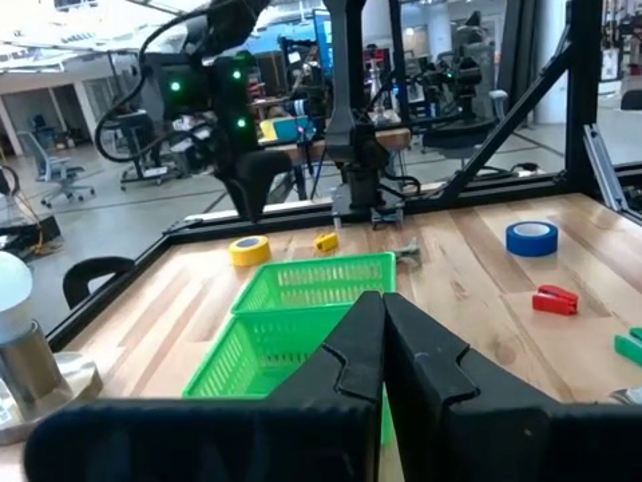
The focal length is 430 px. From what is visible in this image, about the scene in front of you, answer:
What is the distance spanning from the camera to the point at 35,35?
146.52 inches

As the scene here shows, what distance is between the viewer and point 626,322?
366 mm

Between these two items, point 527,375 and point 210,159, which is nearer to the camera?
point 527,375

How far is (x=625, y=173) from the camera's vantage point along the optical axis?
26.36 inches

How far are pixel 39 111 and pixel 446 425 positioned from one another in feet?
16.35

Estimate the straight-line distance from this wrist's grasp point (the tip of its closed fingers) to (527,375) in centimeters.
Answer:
28.3

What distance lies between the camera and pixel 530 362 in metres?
0.35

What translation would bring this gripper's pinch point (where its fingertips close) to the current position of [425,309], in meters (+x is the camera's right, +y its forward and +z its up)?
(0.094, 0.342, -0.053)

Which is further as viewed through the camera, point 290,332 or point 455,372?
point 290,332

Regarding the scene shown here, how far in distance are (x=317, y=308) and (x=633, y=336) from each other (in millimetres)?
262

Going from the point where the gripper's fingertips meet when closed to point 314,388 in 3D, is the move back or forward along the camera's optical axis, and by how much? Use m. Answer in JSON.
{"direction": "back", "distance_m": 0.047}

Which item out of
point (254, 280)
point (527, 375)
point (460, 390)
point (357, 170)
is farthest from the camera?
point (357, 170)

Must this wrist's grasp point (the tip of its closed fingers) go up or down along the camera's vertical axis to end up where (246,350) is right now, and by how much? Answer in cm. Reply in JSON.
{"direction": "down", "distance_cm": 8.0}

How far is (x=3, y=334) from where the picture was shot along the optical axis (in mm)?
375

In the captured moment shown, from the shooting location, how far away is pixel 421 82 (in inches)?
75.68

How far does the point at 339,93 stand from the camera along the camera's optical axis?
2.284 ft

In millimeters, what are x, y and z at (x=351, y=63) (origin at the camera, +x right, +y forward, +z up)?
(47, 675, 276)

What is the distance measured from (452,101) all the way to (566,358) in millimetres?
1704

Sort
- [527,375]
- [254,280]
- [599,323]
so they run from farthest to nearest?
[254,280] → [599,323] → [527,375]

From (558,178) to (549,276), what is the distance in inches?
12.46

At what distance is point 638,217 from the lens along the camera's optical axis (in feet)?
1.84

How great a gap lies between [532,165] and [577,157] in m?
0.12

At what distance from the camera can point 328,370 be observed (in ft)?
0.22

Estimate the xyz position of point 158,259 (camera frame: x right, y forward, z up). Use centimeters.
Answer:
(-27.8, 75.7, -3.1)

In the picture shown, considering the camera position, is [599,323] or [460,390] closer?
[460,390]

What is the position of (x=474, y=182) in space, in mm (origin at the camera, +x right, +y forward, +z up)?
(276, 767, 105)

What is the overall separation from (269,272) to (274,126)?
64.47 inches
